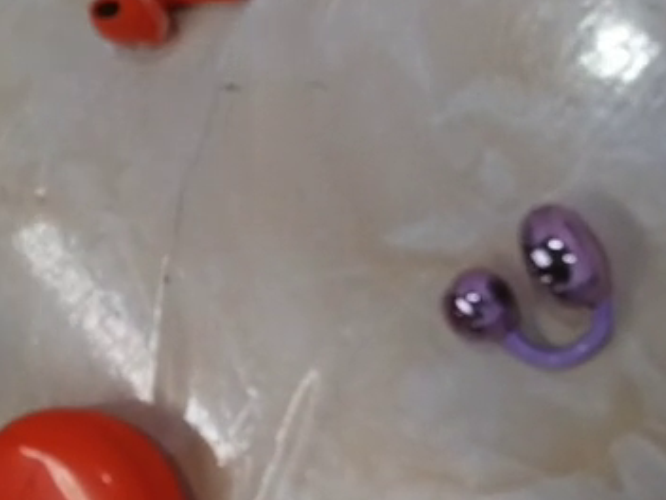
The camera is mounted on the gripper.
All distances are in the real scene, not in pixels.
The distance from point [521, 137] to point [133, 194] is 80 millimeters.
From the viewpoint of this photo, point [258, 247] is 188 millimeters away.
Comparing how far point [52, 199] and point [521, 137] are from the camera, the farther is point [52, 199].
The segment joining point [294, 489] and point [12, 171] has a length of 93 millimeters.
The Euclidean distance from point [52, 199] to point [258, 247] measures 50 millimeters.
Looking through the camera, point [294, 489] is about 182 millimeters away.
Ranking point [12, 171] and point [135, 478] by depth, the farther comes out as point [12, 171].
